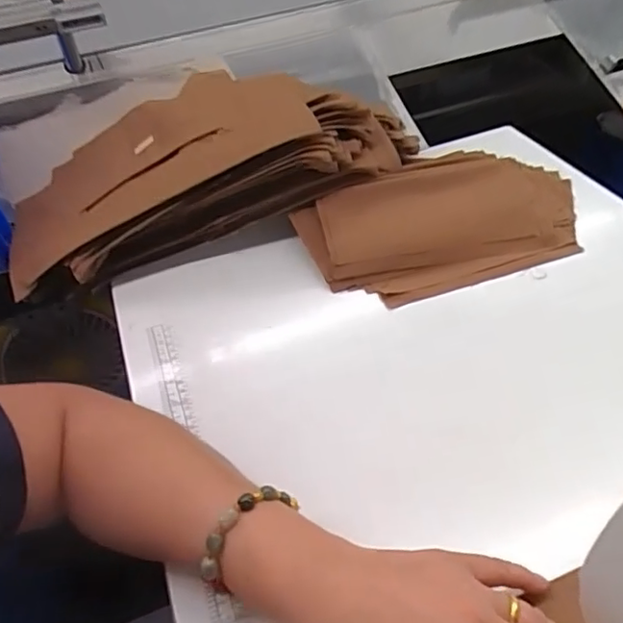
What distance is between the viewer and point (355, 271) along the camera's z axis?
56.1 cm

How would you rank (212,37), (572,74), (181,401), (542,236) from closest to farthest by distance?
(181,401), (542,236), (212,37), (572,74)

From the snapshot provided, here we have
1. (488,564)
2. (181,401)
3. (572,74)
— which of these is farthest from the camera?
(572,74)

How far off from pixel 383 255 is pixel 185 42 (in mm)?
575

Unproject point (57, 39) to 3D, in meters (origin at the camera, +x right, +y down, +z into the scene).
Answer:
(-0.369, -0.395, 0.841)

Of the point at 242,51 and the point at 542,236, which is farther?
the point at 242,51

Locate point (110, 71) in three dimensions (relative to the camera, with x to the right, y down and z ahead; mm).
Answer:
(-307, -366, 885)

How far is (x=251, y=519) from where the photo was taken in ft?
1.116

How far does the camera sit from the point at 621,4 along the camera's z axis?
3.652ft

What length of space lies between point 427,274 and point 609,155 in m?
1.028

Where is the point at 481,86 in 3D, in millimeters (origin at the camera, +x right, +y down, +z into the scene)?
(492, -654, 1703)

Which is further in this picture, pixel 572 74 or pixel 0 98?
pixel 572 74

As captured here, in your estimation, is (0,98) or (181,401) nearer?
(181,401)

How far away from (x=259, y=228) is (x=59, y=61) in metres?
0.501

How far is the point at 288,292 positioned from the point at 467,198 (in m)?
0.203

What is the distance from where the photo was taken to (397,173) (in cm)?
61.2

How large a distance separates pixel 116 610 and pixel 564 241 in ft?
1.871

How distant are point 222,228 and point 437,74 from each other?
576mm

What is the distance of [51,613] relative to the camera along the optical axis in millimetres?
568

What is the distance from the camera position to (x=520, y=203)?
0.595 metres

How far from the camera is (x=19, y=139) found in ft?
2.713

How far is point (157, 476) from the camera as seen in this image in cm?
35.7

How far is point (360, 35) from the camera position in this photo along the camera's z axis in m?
0.933
